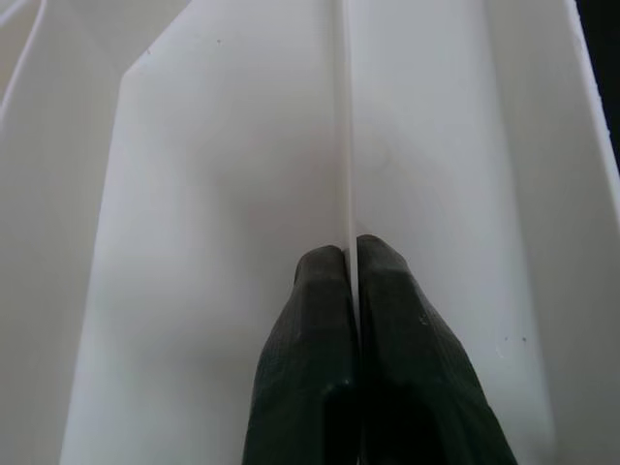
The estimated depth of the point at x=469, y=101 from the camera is 11.5 cm.
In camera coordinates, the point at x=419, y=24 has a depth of 13.1 cm.
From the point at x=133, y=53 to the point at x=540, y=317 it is 18.5 cm.
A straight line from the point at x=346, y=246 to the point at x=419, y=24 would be 9.4 cm long.
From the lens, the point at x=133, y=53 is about 17.3 cm away.
